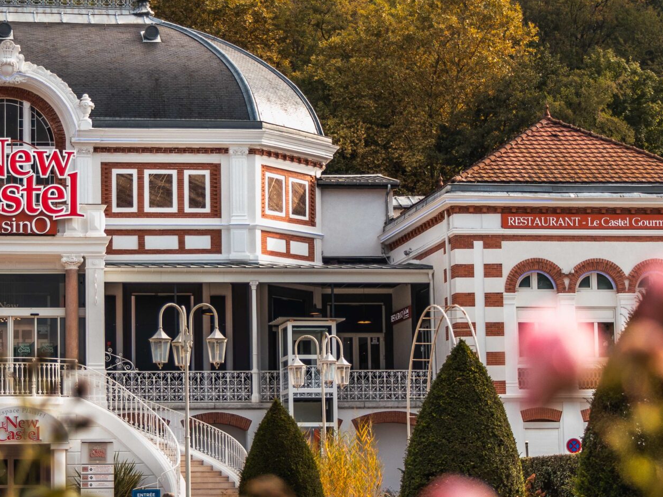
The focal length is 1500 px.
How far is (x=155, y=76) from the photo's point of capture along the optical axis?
128 ft

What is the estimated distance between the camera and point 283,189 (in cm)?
3940

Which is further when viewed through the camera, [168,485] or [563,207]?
[563,207]

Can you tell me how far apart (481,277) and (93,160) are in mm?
10177

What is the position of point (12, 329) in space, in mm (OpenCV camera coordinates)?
(-6871, 1750, 32054)

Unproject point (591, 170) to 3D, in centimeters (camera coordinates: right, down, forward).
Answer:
(633, -192, 3730)

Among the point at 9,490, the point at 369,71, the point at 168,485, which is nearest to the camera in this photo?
the point at 9,490

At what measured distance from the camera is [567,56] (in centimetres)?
5799

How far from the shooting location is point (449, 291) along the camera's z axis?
3567 centimetres

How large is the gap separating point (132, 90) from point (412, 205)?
7.85m

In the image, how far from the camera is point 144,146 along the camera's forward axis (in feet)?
125

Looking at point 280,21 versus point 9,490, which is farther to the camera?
point 280,21

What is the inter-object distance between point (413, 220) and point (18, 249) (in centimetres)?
1007

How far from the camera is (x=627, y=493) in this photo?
681 inches

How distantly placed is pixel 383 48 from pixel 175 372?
1709 cm

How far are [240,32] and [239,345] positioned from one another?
1732 centimetres

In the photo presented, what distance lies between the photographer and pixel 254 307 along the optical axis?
3595 centimetres

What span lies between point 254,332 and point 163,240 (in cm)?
402

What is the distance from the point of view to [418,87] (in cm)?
4858

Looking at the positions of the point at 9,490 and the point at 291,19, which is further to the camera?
the point at 291,19

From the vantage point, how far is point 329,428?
33414 millimetres

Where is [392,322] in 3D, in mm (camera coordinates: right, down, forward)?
(1579, 1943, 39530)

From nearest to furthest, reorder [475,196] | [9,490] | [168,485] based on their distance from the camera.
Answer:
[9,490] < [168,485] < [475,196]
